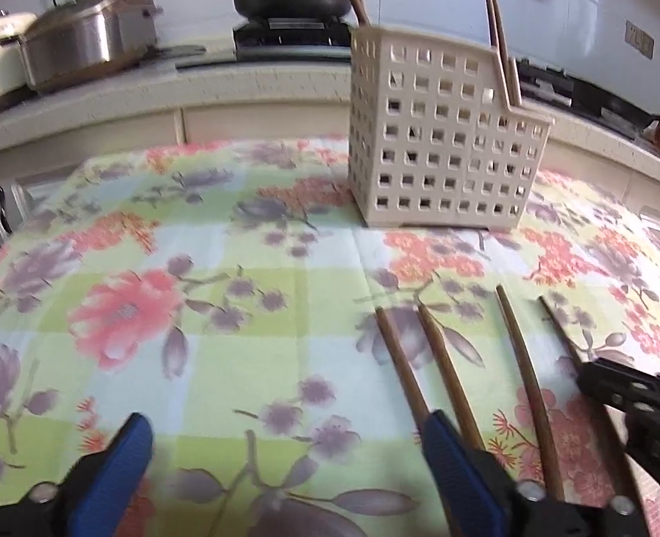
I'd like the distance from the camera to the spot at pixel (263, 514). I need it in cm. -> Close to 11.2 cm.
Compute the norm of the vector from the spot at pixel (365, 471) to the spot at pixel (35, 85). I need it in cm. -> They're about 81.4 cm apart.
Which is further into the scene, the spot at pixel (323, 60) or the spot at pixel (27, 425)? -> The spot at pixel (323, 60) lies farther out.
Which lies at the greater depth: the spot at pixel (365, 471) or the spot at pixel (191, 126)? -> Farther: the spot at pixel (191, 126)
